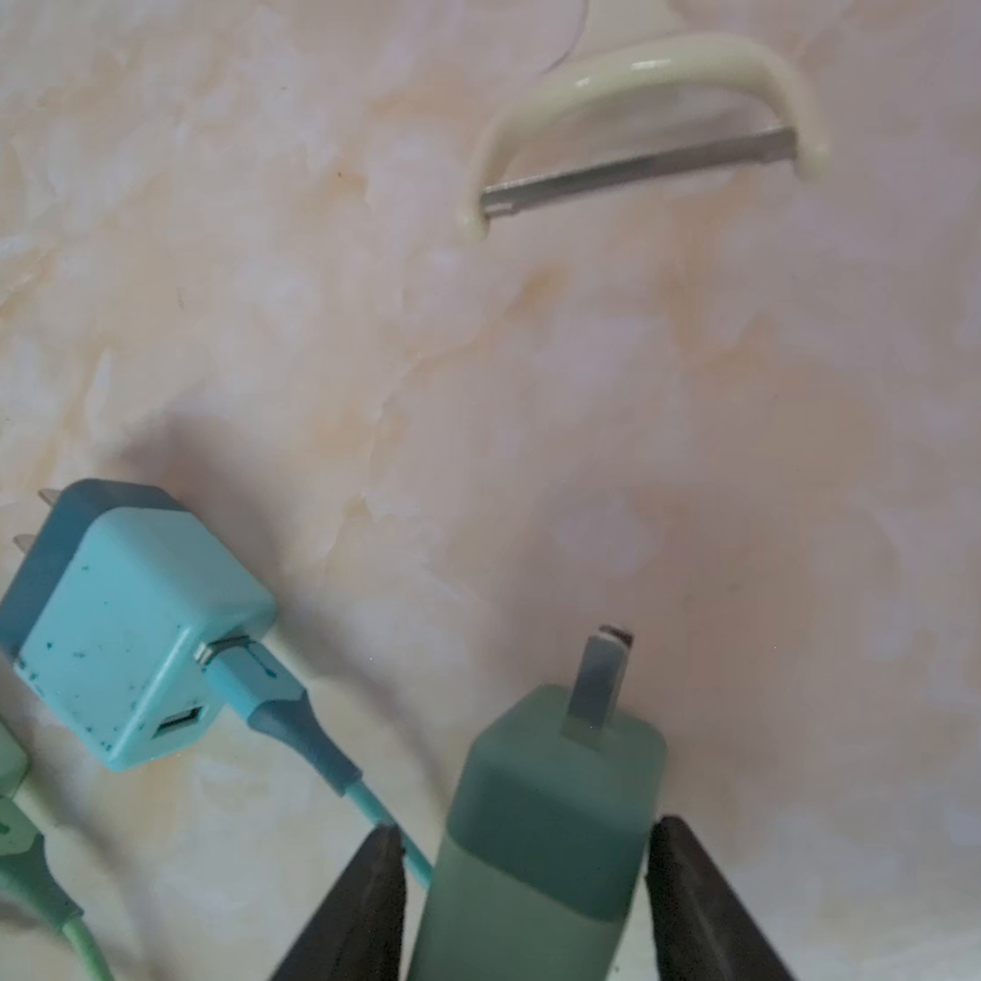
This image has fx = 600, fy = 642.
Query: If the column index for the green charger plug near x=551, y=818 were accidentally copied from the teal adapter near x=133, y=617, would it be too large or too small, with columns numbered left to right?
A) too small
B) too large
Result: A) too small
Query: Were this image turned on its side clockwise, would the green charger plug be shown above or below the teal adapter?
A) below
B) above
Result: A) below
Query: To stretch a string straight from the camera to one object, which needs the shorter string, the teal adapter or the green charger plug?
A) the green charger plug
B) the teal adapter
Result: A) the green charger plug
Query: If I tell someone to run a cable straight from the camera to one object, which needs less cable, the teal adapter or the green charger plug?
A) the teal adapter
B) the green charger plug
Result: B) the green charger plug
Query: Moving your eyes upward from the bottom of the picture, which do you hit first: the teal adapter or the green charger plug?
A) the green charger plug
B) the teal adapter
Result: A) the green charger plug
